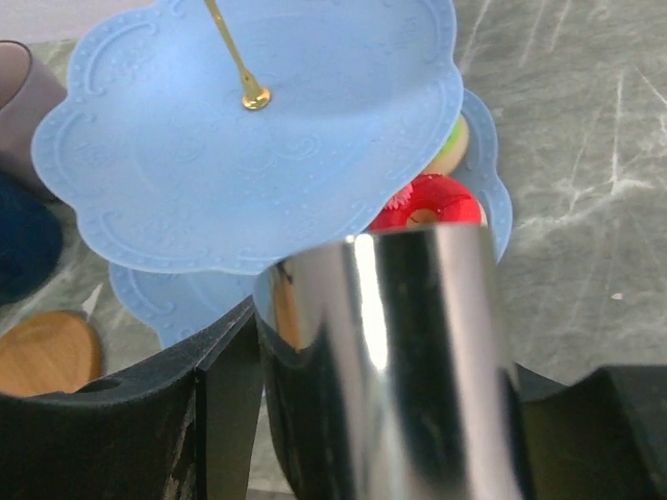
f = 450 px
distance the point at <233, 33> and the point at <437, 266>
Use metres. 0.223 metres
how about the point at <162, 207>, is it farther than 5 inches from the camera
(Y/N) Y
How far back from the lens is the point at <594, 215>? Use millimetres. 265 millimetres
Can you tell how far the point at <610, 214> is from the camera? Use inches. 10.3 inches
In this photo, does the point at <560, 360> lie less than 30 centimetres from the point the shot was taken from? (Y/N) Y
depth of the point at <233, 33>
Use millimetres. 249 millimetres
